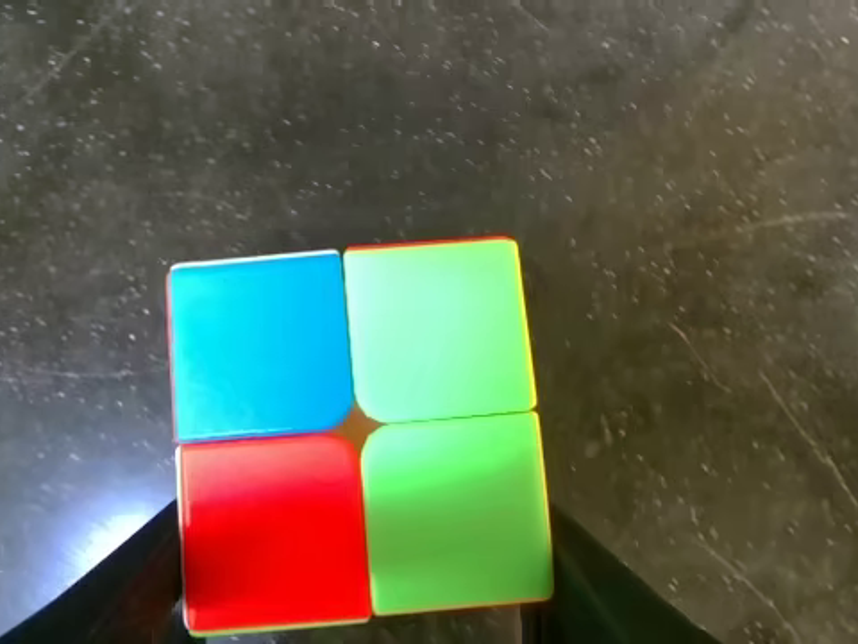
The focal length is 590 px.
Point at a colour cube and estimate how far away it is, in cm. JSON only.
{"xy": [361, 482], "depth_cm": 7.8}
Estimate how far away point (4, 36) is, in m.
0.14
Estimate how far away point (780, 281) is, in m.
0.13
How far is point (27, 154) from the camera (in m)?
0.14
